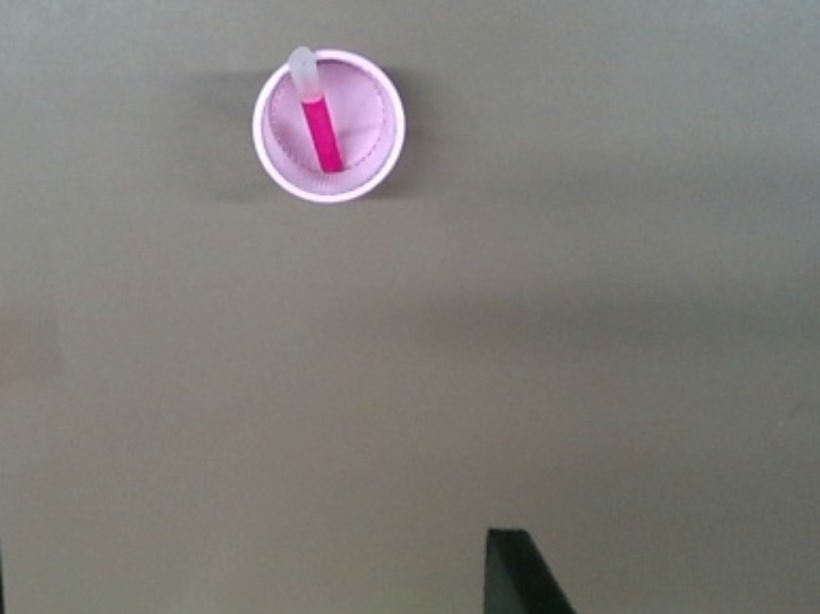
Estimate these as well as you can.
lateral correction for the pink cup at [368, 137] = right
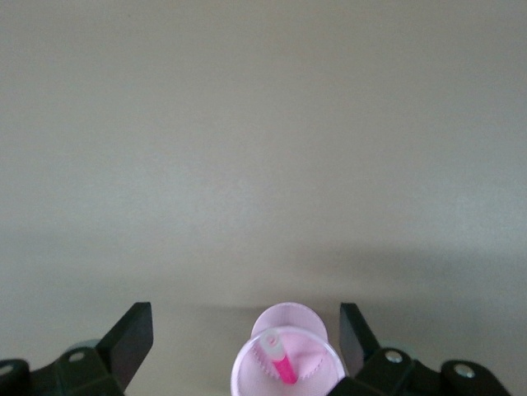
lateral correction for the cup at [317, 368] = right
